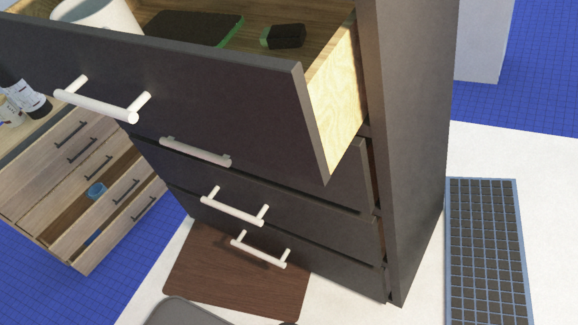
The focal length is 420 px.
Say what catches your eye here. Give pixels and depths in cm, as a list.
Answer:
- plug (283,36): 48.7 cm
- keyboard (485,255): 73.0 cm
- phone (194,26): 56.8 cm

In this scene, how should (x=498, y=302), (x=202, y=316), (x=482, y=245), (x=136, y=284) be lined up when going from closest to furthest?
(x=498, y=302) < (x=482, y=245) < (x=202, y=316) < (x=136, y=284)

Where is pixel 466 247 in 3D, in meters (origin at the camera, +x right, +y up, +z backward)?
(0.318, -0.152, -0.748)

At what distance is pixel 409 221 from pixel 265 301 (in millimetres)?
346

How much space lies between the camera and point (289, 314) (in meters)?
0.757

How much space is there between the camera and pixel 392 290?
2.216 ft

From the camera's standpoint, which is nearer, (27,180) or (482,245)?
(482,245)

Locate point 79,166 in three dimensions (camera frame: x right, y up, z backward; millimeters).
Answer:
(-851, -17, -1681)

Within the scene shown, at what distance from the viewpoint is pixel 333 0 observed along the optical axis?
0.485 meters

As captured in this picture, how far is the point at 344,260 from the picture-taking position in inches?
25.69

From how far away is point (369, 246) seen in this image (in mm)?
565

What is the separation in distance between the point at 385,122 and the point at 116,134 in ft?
5.311

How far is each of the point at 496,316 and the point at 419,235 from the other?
17.5 centimetres

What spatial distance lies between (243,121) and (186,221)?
2.179 feet

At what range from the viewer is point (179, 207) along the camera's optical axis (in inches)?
73.68

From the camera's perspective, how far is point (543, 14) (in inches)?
83.13

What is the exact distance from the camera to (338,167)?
451mm

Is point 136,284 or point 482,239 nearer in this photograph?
point 482,239
